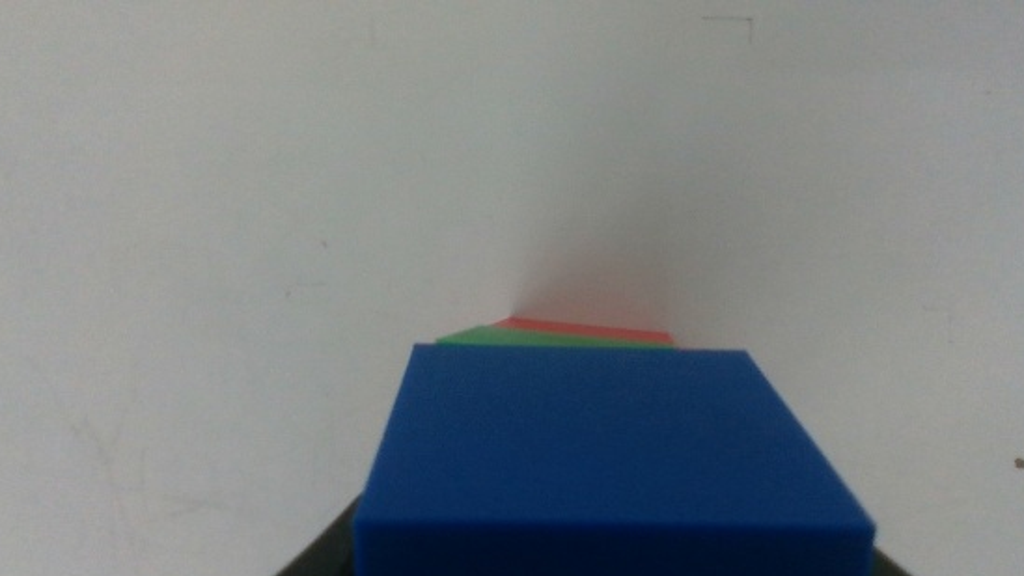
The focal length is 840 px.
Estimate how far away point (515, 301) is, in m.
0.256
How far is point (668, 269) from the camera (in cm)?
25.6
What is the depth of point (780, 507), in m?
0.100
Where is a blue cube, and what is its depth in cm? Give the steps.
Location: (607, 507)
Opposite edges: (359, 507), (860, 507)
Apparent size = 860 - 359 = 501 px
Actual size: about 5.9 cm
Distance = focal length * actual size / apparent size = 840 * 5.9 / 501 = 9.9 cm
